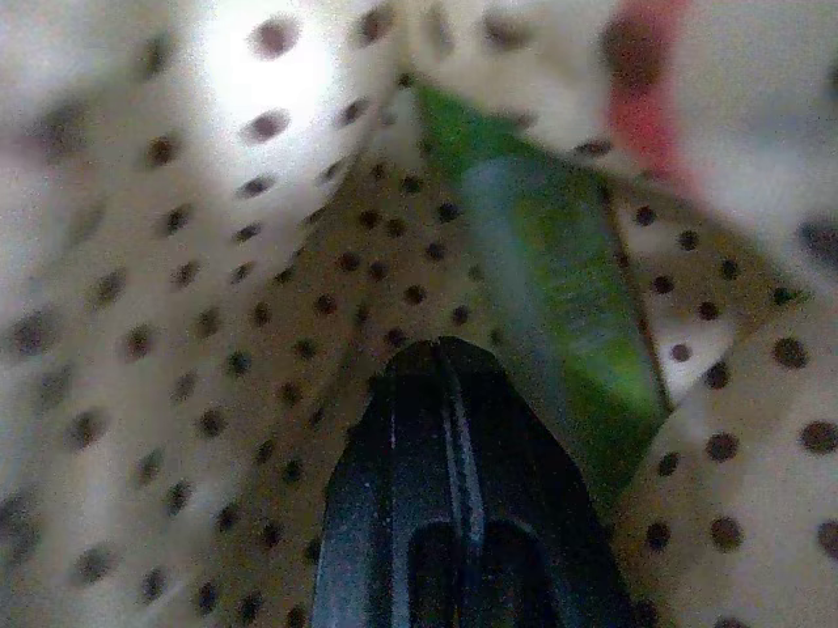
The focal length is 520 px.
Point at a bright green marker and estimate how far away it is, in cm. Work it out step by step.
Position in the image: (555, 289)
Edge pixels: (491, 307), (629, 258)
Size in pixels = √((629 - 491)² + (307 - 258)²) = 146 px
Actual size ≈ 2.8 cm
Depth = focal length × actual size / size in pixels = 520 × 2.8 / 146 = 10.0 cm
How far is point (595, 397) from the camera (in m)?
0.094
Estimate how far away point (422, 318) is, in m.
0.101
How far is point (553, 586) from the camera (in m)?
0.056
